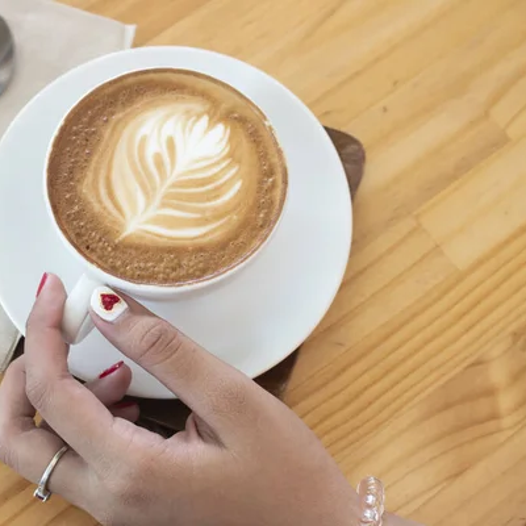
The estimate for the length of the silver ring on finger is two centimetres.
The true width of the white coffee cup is eight centimetres.
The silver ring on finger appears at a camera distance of forty-four centimetres.
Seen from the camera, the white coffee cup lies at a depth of forty-four centimetres.
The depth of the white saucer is forty-eight centimetres.
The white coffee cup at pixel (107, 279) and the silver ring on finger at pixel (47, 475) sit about eight centimetres from each other.
